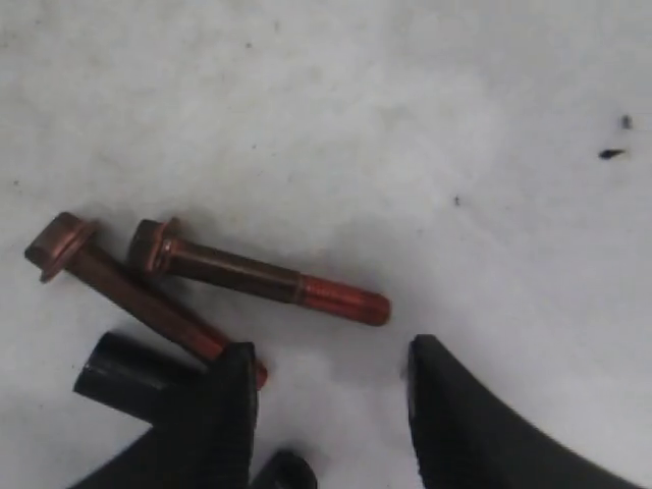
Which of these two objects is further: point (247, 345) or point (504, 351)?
point (504, 351)

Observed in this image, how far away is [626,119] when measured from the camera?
5.49 inches

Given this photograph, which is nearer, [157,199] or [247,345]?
[247,345]

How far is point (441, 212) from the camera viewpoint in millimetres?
143

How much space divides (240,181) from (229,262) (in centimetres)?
2.2

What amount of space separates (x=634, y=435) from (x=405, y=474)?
82 millimetres

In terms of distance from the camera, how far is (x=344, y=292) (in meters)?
0.141

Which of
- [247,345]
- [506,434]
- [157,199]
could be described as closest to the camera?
[506,434]

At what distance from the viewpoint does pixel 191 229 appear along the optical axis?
0.138 meters

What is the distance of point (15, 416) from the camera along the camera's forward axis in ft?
0.493

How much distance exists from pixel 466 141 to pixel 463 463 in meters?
0.085

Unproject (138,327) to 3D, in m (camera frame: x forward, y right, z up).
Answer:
(0.145, -0.055, -0.030)

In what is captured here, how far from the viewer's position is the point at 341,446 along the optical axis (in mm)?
165

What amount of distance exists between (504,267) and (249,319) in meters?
0.078

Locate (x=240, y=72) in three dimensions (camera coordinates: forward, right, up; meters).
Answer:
(0.127, -0.022, 0.038)

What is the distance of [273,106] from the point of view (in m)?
0.130

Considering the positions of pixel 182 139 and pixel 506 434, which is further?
pixel 182 139

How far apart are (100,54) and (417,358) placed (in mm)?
103

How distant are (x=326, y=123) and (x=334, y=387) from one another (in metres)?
0.083

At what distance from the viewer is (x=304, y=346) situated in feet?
0.500

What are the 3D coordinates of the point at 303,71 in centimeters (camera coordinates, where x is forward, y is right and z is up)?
(12.8, -0.7, 3.9)

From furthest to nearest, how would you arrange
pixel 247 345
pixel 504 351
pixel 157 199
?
pixel 504 351 → pixel 157 199 → pixel 247 345

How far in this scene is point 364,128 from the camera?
0.134 meters
